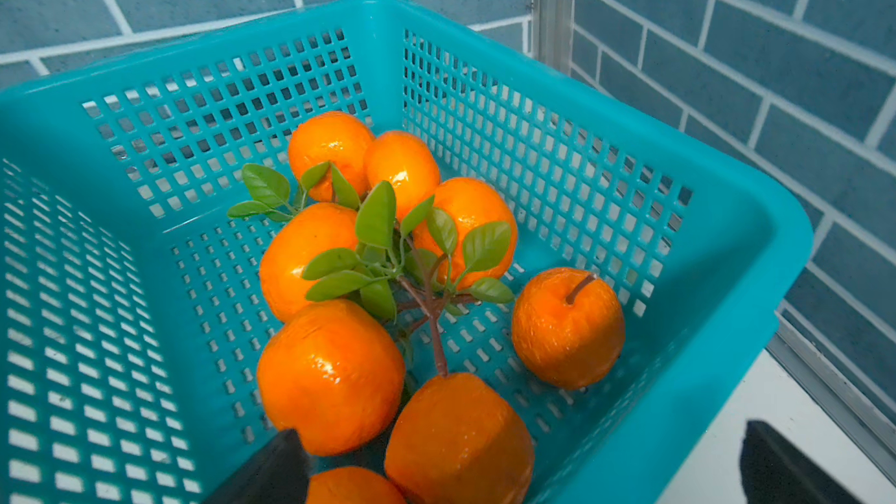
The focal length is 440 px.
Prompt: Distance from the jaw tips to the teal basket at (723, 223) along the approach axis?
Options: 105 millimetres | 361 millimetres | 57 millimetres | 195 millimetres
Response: 105 millimetres

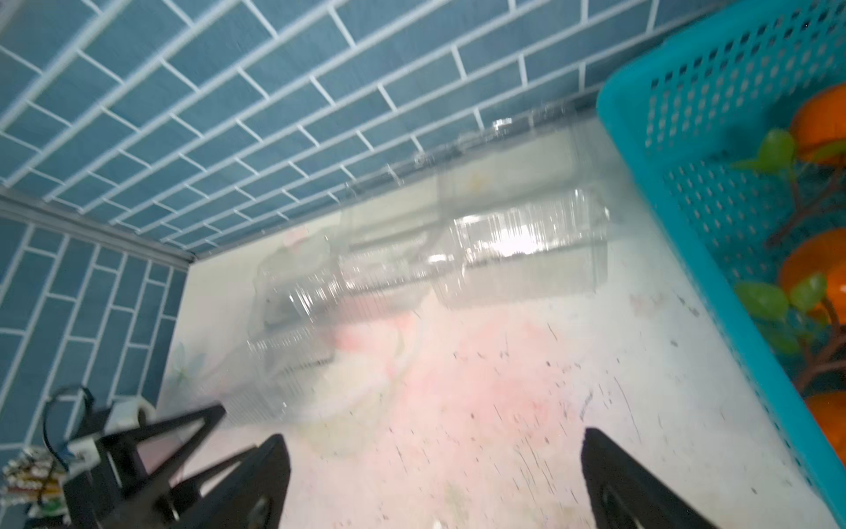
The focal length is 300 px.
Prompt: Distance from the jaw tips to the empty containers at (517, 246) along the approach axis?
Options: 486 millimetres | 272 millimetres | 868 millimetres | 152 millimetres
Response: 272 millimetres

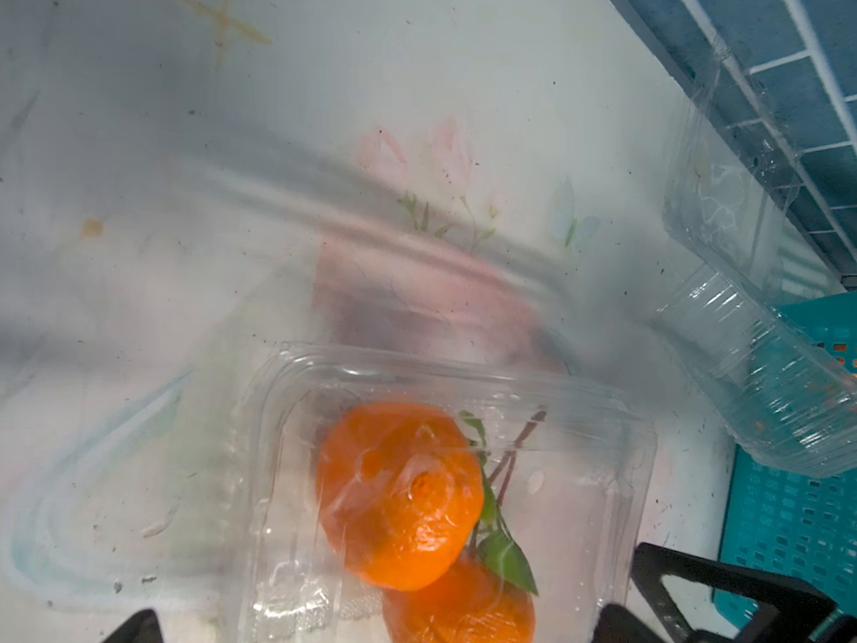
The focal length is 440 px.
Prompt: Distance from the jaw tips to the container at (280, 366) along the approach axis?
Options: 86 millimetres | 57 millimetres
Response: 86 millimetres

